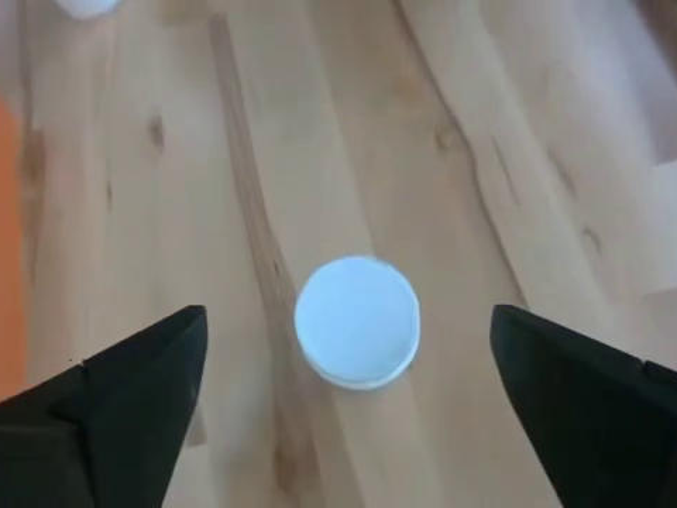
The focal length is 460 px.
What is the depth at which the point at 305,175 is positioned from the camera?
0.733 feet

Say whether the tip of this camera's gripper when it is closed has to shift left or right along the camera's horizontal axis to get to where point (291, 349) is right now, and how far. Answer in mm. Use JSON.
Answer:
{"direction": "left", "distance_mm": 26}

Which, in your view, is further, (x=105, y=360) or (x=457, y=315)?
(x=457, y=315)

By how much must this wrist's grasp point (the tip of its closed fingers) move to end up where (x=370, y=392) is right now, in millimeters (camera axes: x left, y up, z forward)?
(-8, -39, 82)

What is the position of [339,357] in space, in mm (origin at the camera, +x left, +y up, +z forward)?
(0, -29, 127)

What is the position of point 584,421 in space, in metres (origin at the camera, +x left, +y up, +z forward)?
(-0.042, -0.029, 0.080)

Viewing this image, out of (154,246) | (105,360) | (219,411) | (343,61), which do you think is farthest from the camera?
(343,61)

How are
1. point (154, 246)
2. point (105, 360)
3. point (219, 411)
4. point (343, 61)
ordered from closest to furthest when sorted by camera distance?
point (105, 360) < point (219, 411) < point (154, 246) < point (343, 61)

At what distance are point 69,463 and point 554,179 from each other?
0.721ft

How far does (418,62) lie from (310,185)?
0.088 meters

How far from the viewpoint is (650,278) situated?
0.201m

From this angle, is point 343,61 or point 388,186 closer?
point 388,186

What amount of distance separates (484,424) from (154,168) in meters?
0.193

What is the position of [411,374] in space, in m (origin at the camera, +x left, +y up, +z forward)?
(-0.030, -0.050, 0.193)

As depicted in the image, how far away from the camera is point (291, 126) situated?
0.761 ft

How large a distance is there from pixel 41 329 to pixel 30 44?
0.171 m

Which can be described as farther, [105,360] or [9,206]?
[9,206]

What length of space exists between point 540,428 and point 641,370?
0.94 inches

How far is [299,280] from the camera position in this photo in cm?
20.7

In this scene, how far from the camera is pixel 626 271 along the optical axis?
0.664 ft

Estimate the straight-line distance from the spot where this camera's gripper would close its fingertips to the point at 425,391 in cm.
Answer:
9.5

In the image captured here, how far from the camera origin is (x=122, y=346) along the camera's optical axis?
0.078 meters

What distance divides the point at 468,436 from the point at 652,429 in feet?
0.416

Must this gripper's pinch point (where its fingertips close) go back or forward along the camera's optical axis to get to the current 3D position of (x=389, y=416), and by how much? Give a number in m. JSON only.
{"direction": "forward", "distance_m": 0.079}

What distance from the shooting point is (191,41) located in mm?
252

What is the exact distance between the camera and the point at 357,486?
181 mm

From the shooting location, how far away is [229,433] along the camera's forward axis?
188mm
